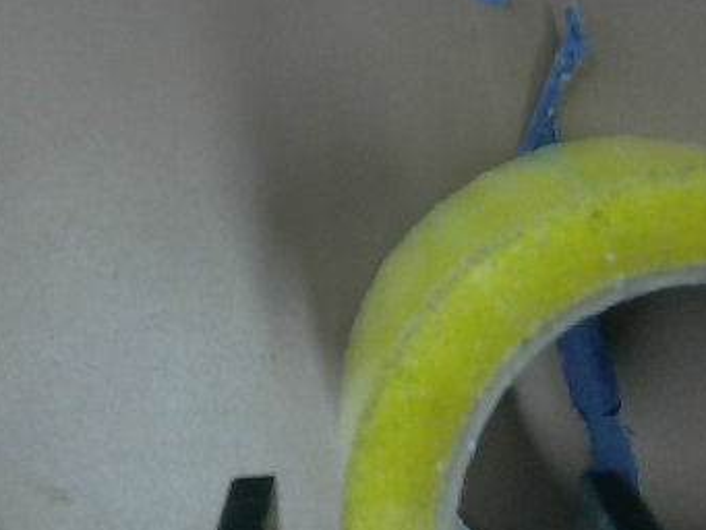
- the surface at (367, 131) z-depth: 183 millimeters
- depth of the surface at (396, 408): 142 millimeters
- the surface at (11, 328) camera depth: 191 millimeters
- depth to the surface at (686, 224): 136 millimeters
